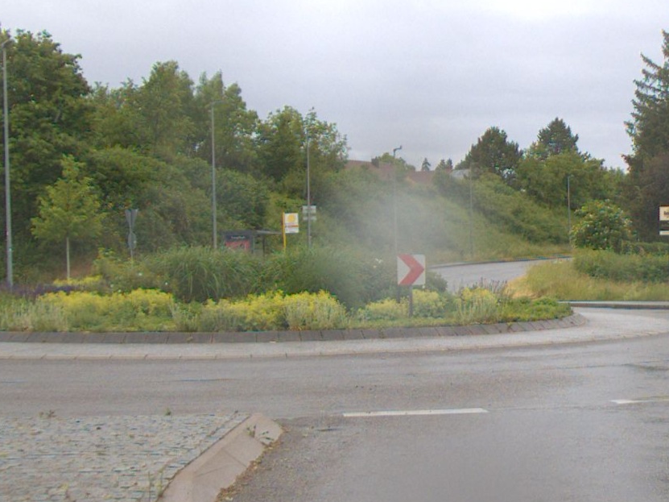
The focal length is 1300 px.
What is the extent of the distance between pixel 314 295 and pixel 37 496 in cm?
1461

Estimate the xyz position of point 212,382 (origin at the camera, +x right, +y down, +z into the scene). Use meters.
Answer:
(-1.43, 1.49, 15.83)

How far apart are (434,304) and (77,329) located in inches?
248

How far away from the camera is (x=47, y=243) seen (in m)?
59.1

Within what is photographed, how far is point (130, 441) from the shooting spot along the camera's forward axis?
10.2m

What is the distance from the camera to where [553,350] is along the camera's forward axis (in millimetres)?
18911

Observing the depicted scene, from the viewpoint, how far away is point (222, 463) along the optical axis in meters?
9.30

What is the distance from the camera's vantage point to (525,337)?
21.7m

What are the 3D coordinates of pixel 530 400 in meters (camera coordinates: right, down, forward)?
(2.05, 1.49, 13.43)

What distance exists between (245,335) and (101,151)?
5274 cm

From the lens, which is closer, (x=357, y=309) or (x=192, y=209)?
(x=357, y=309)

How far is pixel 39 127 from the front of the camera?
2304 inches

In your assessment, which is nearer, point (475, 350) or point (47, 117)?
point (475, 350)

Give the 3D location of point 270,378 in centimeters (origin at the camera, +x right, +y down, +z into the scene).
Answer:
(-77, 147, 1593)

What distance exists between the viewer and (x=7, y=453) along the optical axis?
9.81 meters

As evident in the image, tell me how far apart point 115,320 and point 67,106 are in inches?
1499

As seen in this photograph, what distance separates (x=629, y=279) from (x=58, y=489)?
3926 centimetres

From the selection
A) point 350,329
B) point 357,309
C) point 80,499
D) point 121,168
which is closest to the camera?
point 80,499

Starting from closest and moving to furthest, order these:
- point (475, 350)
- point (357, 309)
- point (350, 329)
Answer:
1. point (475, 350)
2. point (350, 329)
3. point (357, 309)

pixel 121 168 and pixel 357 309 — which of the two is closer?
pixel 357 309

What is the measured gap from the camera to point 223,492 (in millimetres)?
8602

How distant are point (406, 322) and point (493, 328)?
1591mm

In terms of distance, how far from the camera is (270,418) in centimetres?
1166
